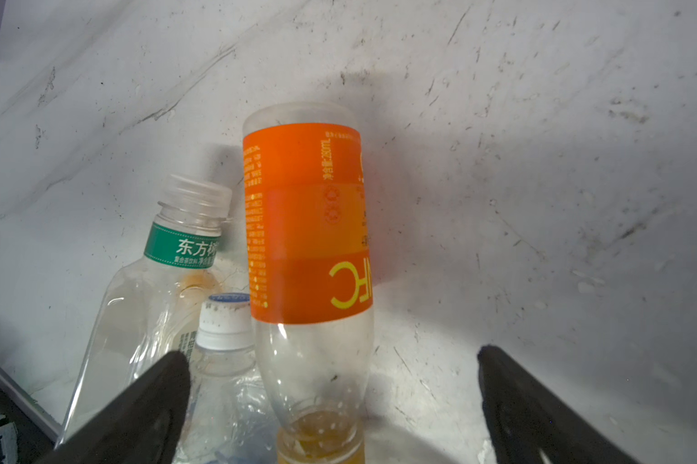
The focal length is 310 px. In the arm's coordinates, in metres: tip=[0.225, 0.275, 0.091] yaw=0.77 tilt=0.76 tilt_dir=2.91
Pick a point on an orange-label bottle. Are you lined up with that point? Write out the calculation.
Orange-label bottle: at (303, 161)
Going straight down, the gripper lands at: (391, 312)
Gap right in the image ≈ -0.019 m
Gap up in the image ≈ 0.065 m
Image right, in the arm's axes = (cos(yaw), sin(yaw)) = (cos(0.77), sin(0.77)) = (0.718, 0.696)
Image up, in the arm's axes = (-sin(yaw), cos(yaw)) = (-0.696, 0.718)
Move = gap right · image right + gap up · image up = -0.019 · (0.718, 0.696) + 0.065 · (-0.696, 0.718) = (-0.059, 0.033) m
Target = tip + move = (0.225, 0.275) + (-0.059, 0.033) = (0.166, 0.308) m
Length of the move = √((-0.059)² + 0.033²) = 0.068 m
Lined up (within 0.02 m)? 0.068 ≥ 0.02, so no
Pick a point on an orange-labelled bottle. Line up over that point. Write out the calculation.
Orange-labelled bottle: at (312, 297)
Going straight down, the gripper lands at: (391, 312)
Gap right in the image ≈ -0.016 m
Gap up in the image ≈ 0.015 m
Image right, in the arm's axes = (cos(yaw), sin(yaw)) = (cos(0.77), sin(0.77)) = (0.718, 0.696)
Image up, in the arm's axes = (-sin(yaw), cos(yaw)) = (-0.696, 0.718)
Move = gap right · image right + gap up · image up = -0.016 · (0.718, 0.696) + 0.015 · (-0.696, 0.718) = (-0.022, 0.000) m
Target = tip + move = (0.225, 0.275) + (-0.022, 0.000) = (0.203, 0.275) m
Length of the move = √((-0.022)² + 0.000²) = 0.022 m
Lined up before the move (within 0.02 m)? 0.022 ≥ 0.02, so no
